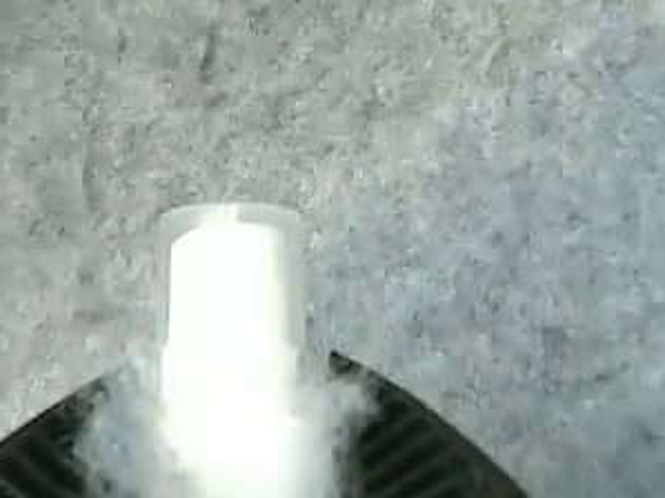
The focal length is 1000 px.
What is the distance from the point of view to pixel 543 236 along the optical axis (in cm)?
18.6

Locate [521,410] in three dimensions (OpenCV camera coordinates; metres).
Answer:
(0.034, 0.029, 0.190)

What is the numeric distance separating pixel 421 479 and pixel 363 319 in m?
0.083

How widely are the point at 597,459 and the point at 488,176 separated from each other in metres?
0.055

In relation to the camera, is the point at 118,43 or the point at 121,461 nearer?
the point at 121,461

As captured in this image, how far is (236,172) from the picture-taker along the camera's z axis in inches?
7.37

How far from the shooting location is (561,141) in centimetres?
18.4

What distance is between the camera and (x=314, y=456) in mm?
114

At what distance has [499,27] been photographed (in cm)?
18.2

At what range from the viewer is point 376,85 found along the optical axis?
0.184 meters

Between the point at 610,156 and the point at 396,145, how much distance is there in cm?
3.7

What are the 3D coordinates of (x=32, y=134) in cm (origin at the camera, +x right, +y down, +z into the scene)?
(-5.8, -2.2, 18.8)

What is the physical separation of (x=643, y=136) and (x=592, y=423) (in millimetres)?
52

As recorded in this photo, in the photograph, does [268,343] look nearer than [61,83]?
Yes

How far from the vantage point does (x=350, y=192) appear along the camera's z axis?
0.187 metres

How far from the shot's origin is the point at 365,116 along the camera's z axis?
18.5 cm

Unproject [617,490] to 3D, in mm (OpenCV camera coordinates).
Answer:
(51, 44, 190)

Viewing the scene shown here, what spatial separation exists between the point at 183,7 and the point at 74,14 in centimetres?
2.1

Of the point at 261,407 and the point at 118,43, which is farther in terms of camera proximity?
the point at 118,43

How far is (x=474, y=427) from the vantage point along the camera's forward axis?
0.191m

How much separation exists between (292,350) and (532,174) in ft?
0.266
